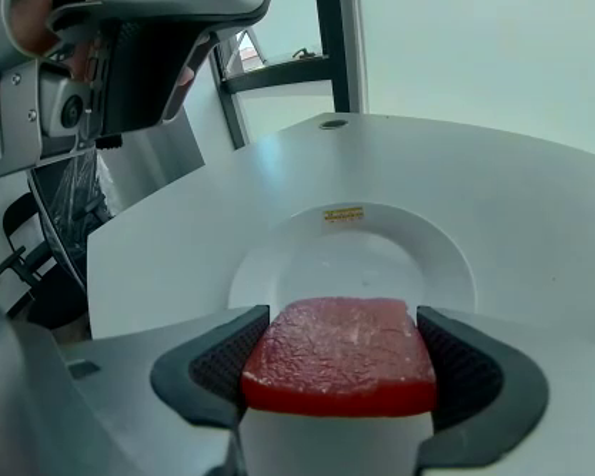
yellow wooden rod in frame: nope
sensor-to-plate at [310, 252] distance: 18.4 cm
